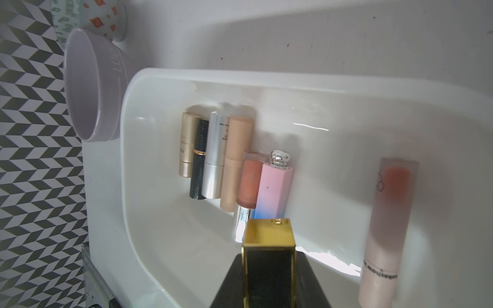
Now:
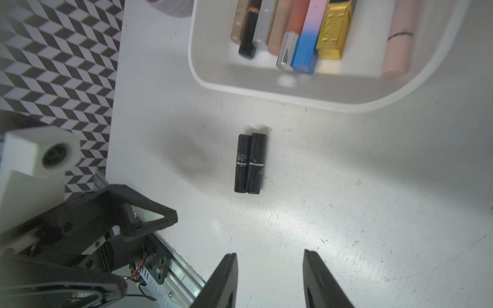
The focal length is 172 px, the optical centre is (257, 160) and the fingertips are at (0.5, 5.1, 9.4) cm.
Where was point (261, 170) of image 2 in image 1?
out of view
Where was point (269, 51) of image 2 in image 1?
[221, 208]
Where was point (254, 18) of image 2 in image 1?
[200, 164]
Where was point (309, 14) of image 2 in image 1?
[261, 192]
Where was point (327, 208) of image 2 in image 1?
out of view
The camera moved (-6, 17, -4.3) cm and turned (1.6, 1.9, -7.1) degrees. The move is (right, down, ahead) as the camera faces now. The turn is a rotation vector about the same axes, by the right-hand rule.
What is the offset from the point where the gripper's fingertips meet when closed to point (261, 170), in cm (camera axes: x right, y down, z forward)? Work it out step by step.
Match in image 1: out of view, so can't triangulate
Depth ≈ 23.0 cm
Right of the camera = (x − centre x) × depth / focal length = (261 − 257) × 23.0 / 172 = 0.5 cm
Down from the camera = (y − centre y) × depth / focal length = (170 − 160) × 23.0 / 172 = 1.3 cm
Offset = (right, down, depth) − fingertips = (0.5, 1.3, 23.0) − (0.5, 5.1, 9.4) = (0.0, -3.8, 13.6) cm
Would closing now pinch that exact spot? no
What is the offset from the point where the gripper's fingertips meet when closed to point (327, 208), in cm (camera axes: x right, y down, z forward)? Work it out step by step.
Match in image 1: out of view, so can't triangulate
Depth ≈ 19.6 cm
Right of the camera ≈ 8.0 cm
Down from the camera ≈ 5.1 cm
Offset = (right, down, depth) − fingertips = (8.0, 5.1, 19.6) − (0.5, 5.1, 9.4) = (7.5, 0.0, 10.2) cm
Would closing now pinch that exact spot? no
